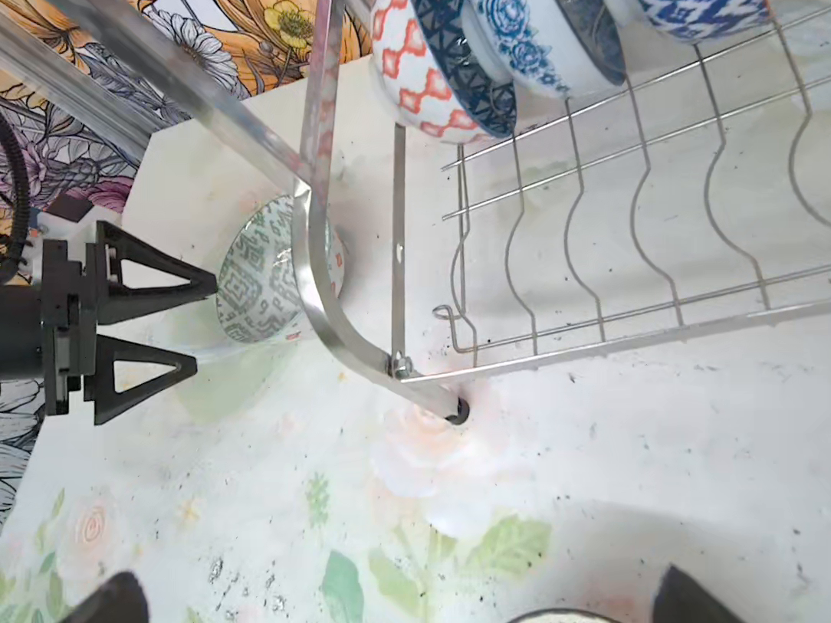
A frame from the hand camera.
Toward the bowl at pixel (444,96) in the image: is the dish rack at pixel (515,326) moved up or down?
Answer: Up
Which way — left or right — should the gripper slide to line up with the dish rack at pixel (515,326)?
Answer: Right
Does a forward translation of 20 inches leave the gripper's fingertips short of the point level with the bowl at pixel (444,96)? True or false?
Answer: False
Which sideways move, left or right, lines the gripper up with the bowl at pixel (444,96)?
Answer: Right
